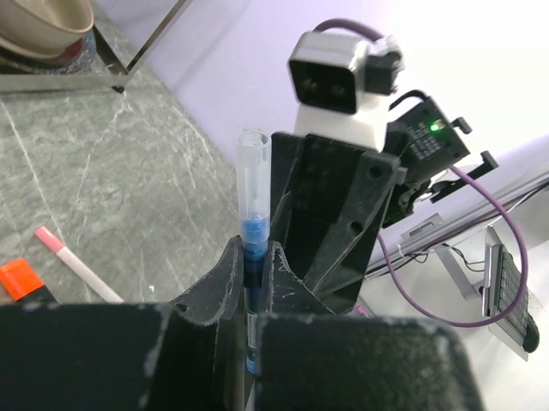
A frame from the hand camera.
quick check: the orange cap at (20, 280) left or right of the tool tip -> left
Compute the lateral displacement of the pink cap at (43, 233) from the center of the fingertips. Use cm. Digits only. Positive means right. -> -23.6
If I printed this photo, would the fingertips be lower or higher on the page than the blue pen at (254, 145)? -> lower
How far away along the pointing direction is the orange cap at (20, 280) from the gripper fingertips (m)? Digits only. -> 0.055
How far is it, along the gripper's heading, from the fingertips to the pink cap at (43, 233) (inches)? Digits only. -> 4.6
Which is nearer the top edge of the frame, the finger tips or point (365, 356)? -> the finger tips
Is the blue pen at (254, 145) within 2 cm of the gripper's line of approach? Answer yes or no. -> no
